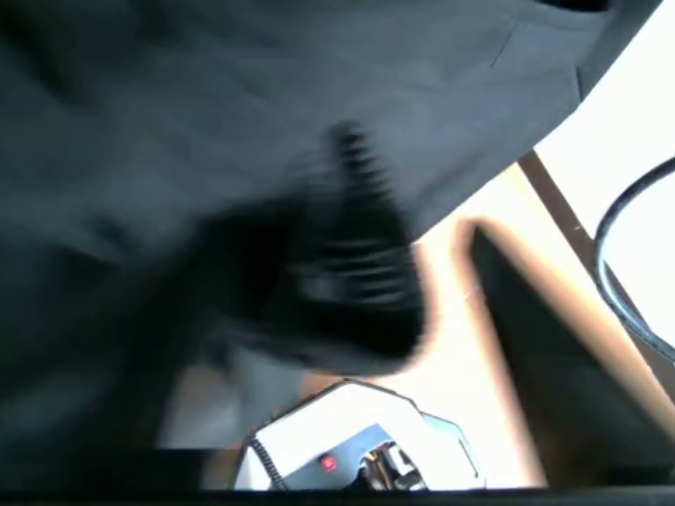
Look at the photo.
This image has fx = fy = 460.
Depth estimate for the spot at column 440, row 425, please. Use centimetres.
Somewhere near 102.8 centimetres.
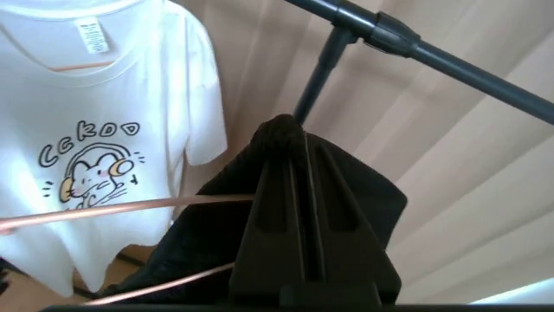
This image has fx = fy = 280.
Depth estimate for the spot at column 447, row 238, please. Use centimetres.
Somewhere near 86.5 centimetres.
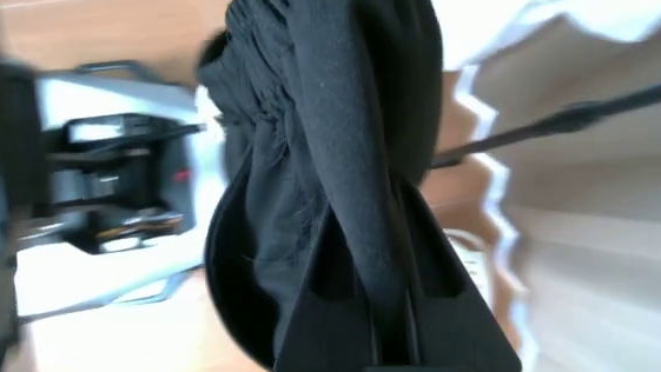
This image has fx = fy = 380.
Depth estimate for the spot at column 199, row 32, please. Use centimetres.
Somewhere near 113.4 centimetres.
